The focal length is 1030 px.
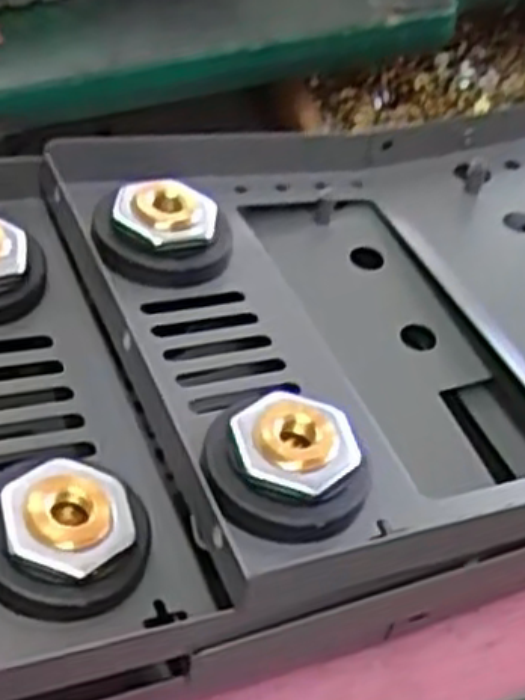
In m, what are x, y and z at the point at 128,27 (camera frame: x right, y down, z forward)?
(-0.054, -0.130, 0.431)

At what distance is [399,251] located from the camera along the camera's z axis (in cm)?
32.4

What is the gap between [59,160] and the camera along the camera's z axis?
0.970 ft

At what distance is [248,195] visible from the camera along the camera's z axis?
0.321m

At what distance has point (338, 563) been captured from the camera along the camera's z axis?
8.18 inches

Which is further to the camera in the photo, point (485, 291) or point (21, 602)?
point (485, 291)

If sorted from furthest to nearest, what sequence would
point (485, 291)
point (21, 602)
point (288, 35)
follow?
1. point (288, 35)
2. point (485, 291)
3. point (21, 602)

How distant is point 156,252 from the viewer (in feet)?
0.903

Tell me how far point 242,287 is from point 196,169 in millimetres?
52

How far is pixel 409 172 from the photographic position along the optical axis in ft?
1.130

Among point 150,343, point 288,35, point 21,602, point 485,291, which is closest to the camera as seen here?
point 21,602

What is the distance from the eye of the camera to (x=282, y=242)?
323 mm

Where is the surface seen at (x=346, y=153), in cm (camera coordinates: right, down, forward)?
(2.7, -6.3, 33.7)

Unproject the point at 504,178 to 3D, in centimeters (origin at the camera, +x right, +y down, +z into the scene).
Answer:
(8.1, -5.7, 35.0)

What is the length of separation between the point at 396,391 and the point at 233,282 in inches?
2.15

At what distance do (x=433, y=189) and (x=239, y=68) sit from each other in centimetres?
12.5

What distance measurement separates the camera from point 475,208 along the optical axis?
0.337 m

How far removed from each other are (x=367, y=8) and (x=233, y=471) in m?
0.276

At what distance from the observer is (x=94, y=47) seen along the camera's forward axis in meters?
0.422

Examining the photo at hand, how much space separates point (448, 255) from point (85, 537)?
0.163 metres

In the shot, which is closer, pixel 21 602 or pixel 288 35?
pixel 21 602

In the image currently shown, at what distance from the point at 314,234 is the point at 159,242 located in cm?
6.6
